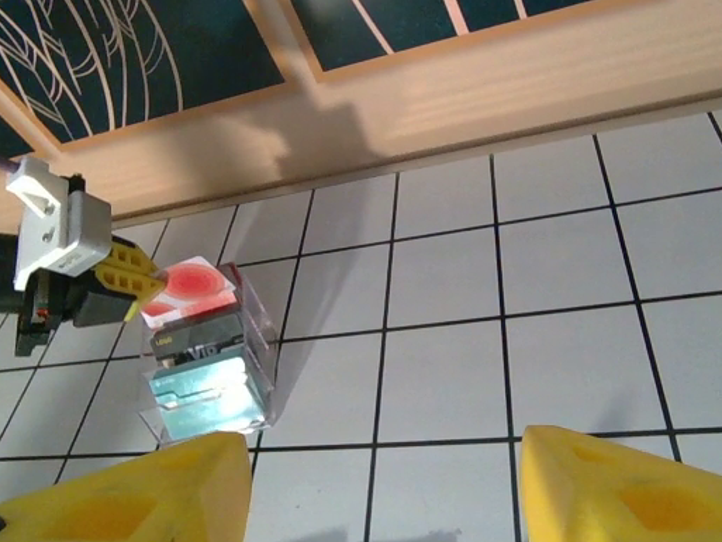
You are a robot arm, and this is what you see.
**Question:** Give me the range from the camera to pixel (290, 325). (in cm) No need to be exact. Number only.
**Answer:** 52

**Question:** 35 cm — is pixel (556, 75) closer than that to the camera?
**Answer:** no

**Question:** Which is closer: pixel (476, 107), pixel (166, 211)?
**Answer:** pixel (476, 107)

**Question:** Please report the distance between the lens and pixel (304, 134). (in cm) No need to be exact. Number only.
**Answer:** 62

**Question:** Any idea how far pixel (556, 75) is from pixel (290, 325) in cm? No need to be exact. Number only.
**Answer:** 35

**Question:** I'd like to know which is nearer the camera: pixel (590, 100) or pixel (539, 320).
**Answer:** pixel (539, 320)

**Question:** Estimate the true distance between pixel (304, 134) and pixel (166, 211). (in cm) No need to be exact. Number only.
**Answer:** 22

